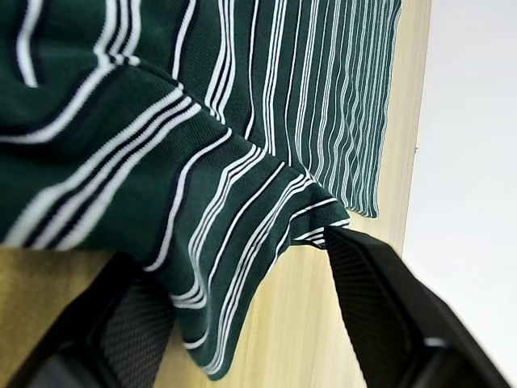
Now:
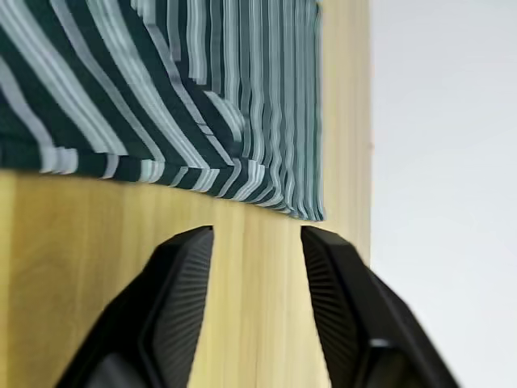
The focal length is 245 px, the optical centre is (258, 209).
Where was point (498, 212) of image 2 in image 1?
out of view
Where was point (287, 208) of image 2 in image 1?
[349, 199]
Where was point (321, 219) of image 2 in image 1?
[374, 215]
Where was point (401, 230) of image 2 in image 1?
[441, 238]
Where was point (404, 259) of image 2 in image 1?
[442, 268]
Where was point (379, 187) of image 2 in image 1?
[421, 191]
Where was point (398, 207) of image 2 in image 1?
[441, 213]
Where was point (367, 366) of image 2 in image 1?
on the gripper
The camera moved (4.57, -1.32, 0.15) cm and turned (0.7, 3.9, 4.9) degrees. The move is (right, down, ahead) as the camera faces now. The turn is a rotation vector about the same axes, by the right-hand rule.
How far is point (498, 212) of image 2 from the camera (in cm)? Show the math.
In image 1: out of view, so can't triangulate
Depth ~ 51.6 cm
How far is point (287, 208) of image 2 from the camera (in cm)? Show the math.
In image 1: (349, 199)
Lens distortion: small
With the camera's turn undone = (349, 199) rotated by (-0.7, -3.9, -4.9) degrees = (329, 195)
Disparity in x = 329 - 287 = 42 px
Pixels from centre = 329 - 258 = 71 px
Depth = (focal length * move right - pixels from centre * move ahead) / disparity = (245 * 4.57 - 71 * 0.15) / 42 = (1119.65 - 10.65) / 42 = 1109 / 42 = 26.4 cm
